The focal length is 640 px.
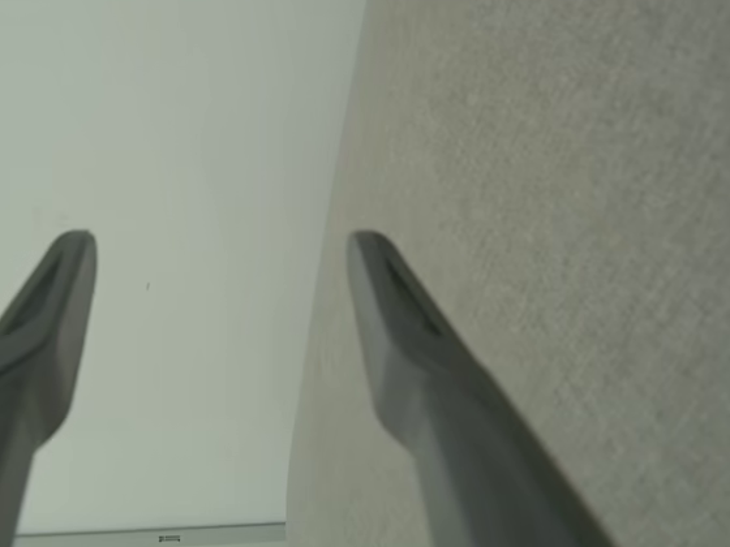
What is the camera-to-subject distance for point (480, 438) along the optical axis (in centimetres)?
7.7

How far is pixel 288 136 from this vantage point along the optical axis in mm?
658

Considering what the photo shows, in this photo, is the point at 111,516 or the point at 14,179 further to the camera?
the point at 111,516

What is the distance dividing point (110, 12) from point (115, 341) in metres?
0.440

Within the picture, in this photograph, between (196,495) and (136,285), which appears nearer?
(136,285)

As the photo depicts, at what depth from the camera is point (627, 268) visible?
18.2 centimetres

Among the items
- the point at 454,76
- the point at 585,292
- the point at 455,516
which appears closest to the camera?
the point at 455,516

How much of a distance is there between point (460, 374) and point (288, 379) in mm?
857

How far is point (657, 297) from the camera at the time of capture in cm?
17.4

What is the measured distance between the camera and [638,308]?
0.180 m

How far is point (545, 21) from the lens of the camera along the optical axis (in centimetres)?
20.2

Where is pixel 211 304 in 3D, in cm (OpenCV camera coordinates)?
(-19.2, 3.9, 79.3)

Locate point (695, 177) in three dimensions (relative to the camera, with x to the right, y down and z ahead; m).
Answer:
(0.073, -0.022, 0.159)

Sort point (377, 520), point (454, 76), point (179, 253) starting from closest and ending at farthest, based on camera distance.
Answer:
point (454, 76), point (377, 520), point (179, 253)

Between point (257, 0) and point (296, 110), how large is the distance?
0.398 feet

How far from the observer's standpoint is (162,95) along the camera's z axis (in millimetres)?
589

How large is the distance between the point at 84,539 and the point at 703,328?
119.7cm

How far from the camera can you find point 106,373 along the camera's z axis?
835 millimetres

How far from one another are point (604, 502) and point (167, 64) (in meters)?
0.517

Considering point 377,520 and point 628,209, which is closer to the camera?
point 628,209

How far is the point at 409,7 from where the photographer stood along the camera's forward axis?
296 mm

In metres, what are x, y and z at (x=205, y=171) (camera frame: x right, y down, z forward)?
(-0.169, -0.110, 0.660)

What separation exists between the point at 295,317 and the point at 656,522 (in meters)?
0.675
